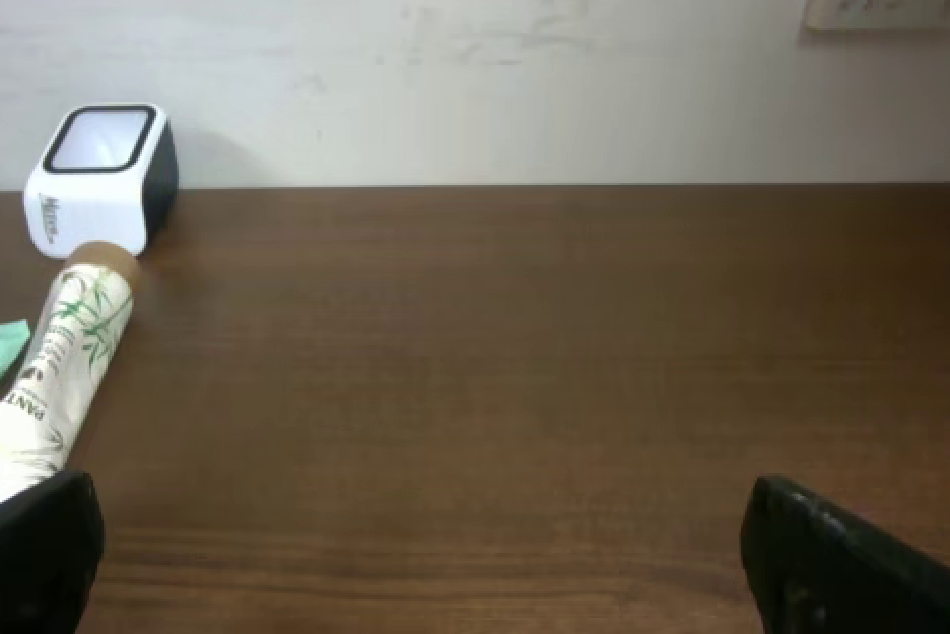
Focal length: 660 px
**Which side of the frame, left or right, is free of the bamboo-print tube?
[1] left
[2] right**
[2]

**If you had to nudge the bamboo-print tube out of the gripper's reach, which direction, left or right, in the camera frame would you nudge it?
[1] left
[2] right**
[1]

